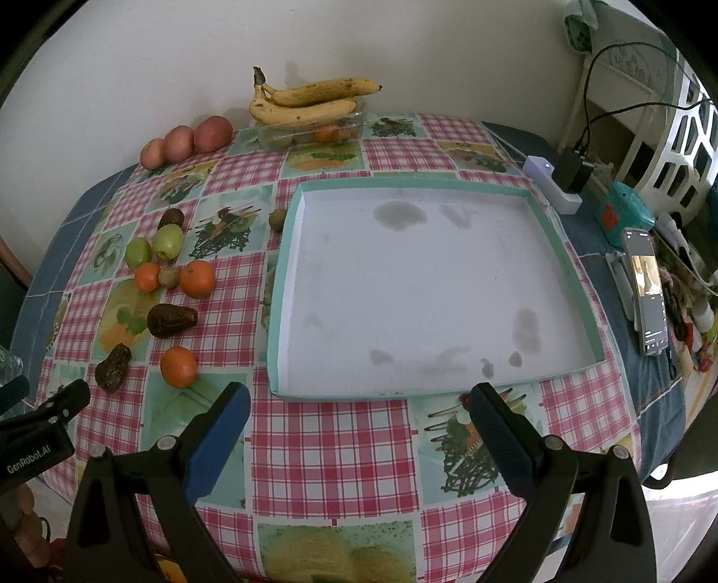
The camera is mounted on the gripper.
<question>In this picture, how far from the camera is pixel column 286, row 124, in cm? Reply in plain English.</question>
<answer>Pixel column 286, row 124 lies at roughly 33.8 centimeters from the camera.</answer>
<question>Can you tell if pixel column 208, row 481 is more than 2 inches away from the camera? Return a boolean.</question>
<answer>True</answer>
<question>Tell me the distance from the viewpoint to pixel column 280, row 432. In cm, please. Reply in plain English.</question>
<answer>The z-distance from the camera to pixel column 280, row 432 is 19.2 centimeters.</answer>
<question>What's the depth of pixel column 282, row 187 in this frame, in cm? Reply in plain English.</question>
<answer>In camera coordinates, pixel column 282, row 187 has a depth of 33.1 centimeters.</answer>
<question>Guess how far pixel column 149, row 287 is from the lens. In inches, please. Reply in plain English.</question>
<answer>Pixel column 149, row 287 lies at roughly 9.8 inches from the camera.</answer>
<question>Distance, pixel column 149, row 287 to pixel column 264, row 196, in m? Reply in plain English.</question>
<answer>Pixel column 149, row 287 and pixel column 264, row 196 sit about 0.187 meters from each other.</answer>
